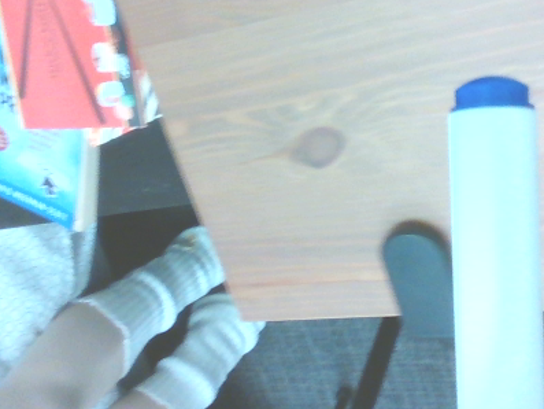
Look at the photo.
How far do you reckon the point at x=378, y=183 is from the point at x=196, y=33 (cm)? The point at x=378, y=183 and the point at x=196, y=33 are 12.2 cm apart.
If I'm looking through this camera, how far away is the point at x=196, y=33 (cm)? From the viewpoint of this photo, the point at x=196, y=33 is 42.9 cm away.
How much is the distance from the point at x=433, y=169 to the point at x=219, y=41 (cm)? Straight-line distance, the point at x=433, y=169 to the point at x=219, y=41: 12.7 cm.
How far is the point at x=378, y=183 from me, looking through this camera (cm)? The estimated depth of the point at x=378, y=183 from the camera is 42.3 cm.
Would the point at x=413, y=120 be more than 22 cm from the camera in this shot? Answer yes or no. yes
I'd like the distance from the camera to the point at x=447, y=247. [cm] From the lens, the point at x=447, y=247 is about 42.1 cm away.
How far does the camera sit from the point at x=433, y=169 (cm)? As far as I can tell, the point at x=433, y=169 is 40.7 cm from the camera.
